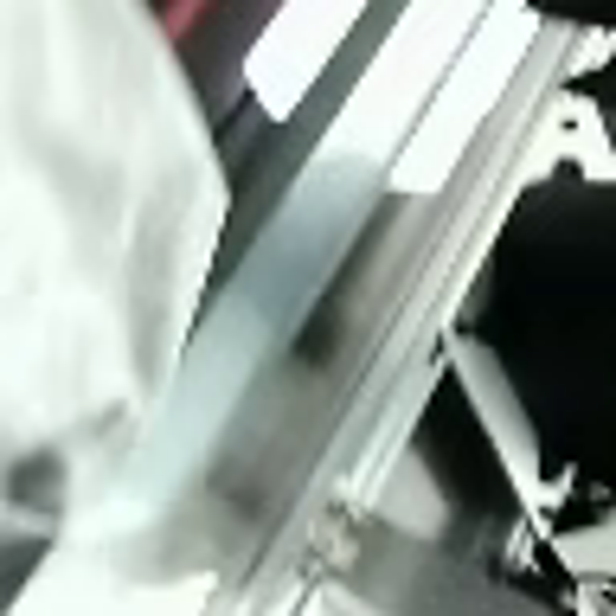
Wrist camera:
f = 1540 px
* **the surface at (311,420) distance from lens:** 586 millimeters
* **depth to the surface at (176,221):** 494 millimeters
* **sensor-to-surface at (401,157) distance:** 629 millimeters
